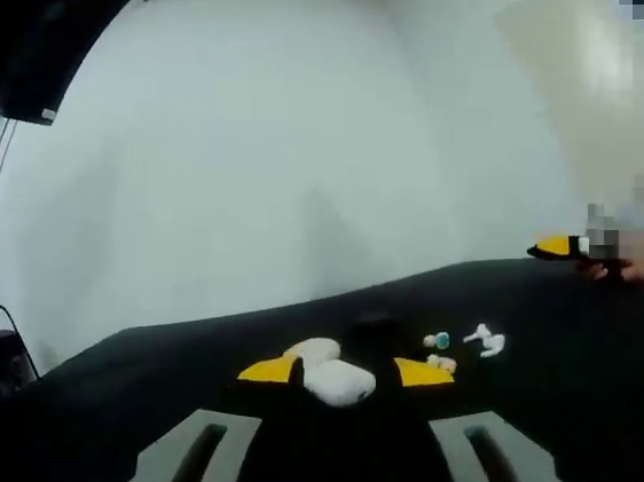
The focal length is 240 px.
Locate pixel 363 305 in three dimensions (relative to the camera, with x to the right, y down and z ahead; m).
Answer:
(0.085, 0.132, 0.482)

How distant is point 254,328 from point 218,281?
0.22 m

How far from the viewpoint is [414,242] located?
773 mm

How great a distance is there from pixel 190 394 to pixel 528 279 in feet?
1.86

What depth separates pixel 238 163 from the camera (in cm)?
61.0

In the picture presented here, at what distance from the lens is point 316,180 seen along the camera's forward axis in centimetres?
67.8

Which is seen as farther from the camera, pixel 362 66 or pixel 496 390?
pixel 362 66

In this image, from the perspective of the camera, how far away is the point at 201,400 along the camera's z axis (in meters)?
0.17

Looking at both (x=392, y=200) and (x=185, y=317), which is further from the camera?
(x=392, y=200)

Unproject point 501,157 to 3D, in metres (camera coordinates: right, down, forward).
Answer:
(0.590, -0.290, 0.614)

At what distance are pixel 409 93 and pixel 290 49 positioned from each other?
51.2 cm

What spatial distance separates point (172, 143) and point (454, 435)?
74.9cm

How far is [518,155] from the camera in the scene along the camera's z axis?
1.804 ft

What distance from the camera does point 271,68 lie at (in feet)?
2.13

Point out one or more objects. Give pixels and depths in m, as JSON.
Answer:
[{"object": "plain white wall", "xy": [293, 160], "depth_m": 0.660}, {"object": "white charging case", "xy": [339, 382], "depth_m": 0.166}, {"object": "black table", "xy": [203, 366], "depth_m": 0.248}]

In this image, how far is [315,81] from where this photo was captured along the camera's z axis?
2.288ft

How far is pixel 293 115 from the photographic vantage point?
667 mm

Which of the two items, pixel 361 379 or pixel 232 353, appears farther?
pixel 232 353
